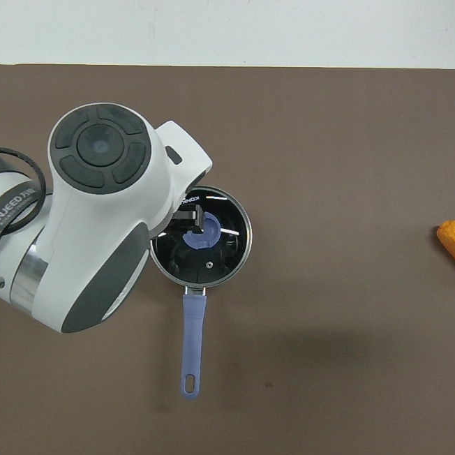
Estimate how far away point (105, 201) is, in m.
0.331
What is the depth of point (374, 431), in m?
0.843
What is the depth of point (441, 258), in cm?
88.4
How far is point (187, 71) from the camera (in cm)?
93.0
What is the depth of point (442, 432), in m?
0.846
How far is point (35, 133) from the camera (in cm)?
90.6
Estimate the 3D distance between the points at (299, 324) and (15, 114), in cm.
66.5
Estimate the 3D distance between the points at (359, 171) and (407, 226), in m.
0.136
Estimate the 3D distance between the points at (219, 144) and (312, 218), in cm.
22.3
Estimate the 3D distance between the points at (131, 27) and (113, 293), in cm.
74.6
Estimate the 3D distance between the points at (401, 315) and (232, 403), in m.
0.345
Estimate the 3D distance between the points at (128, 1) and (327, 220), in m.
0.586
